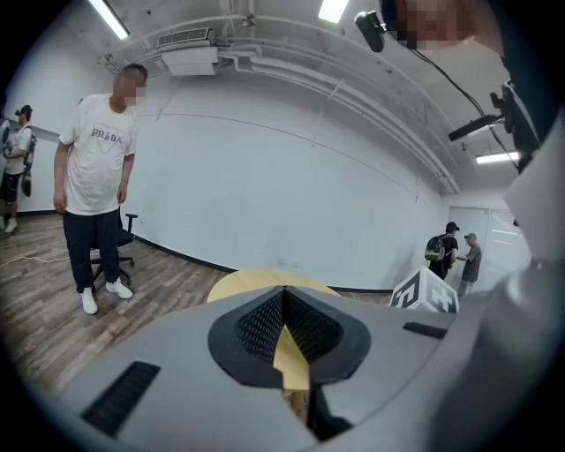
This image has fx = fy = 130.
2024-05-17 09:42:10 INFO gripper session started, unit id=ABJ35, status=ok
Q: What's the depth to the spot @ (242, 282)?
A: about 52 cm
Q: Depth of pixel (385, 267) from the viewer?
A: about 217 cm
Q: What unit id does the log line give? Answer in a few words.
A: ABJ35
Q: Where along the depth axis is pixel (400, 202), counting from the camera?
A: about 205 cm
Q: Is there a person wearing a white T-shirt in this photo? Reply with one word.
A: Yes
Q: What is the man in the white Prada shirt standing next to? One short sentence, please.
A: He is standing next to a black office chair.
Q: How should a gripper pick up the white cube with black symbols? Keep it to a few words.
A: Grip opposite sides gently
